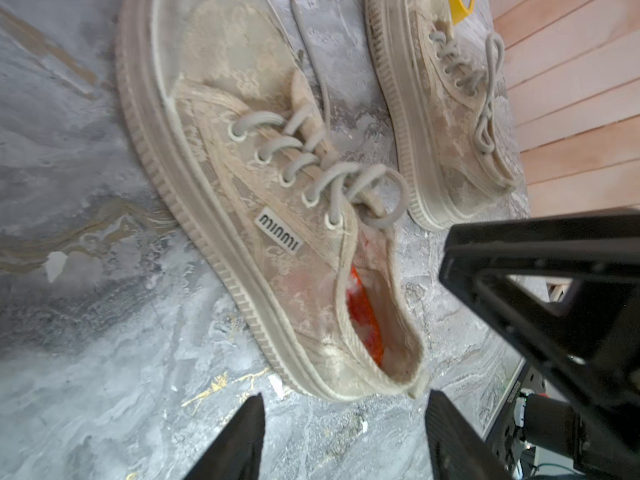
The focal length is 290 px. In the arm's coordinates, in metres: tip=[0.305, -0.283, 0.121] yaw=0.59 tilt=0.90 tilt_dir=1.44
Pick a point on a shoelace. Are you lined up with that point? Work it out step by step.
Shoelace: at (340, 170)
Where the gripper would land if lowered straight down: (235, 353)
Offset right in the image ≈ 0.017 m
Offset up in the image ≈ 0.088 m
Image right, in the arm's axes = (cos(yaw), sin(yaw)) = (cos(0.59), sin(0.59)) = (0.831, 0.556)
Image up, in the arm's axes = (-sin(yaw), cos(yaw)) = (-0.556, 0.831)
Move = offset right · image right + offset up · image up = 0.017 · (0.831, 0.556) + 0.088 · (-0.556, 0.831) = (-0.035, 0.083) m
New position = tip + move = (0.305, -0.283) + (-0.035, 0.083) = (0.270, -0.200) m
Length of the move = √((-0.035)² + 0.083²) = 0.090 m
Lined up (within 0.02 m)? 0.090 ≥ 0.02, so no
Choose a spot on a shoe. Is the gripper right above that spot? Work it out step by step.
Shoe: at (460, 172)
Where the gripper would land if lowered straight down: (235, 353)
Offset right in the image ≈ 0.161 m
Offset up in the image ≈ 0.128 m
Image right, in the arm's axes = (cos(yaw), sin(yaw)) = (cos(0.59), sin(0.59)) = (0.831, 0.556)
Image up, in the arm's axes = (-sin(yaw), cos(yaw)) = (-0.556, 0.831)
Move = offset right · image right + offset up · image up = 0.161 · (0.831, 0.556) + 0.128 · (-0.556, 0.831) = (0.063, 0.196) m
New position = tip + move = (0.305, -0.283) + (0.063, 0.196) = (0.368, -0.087) m
Length of the move = √(0.063² + 0.196²) = 0.206 m
Lined up (within 0.02 m)? 0.206 ≥ 0.02, so no
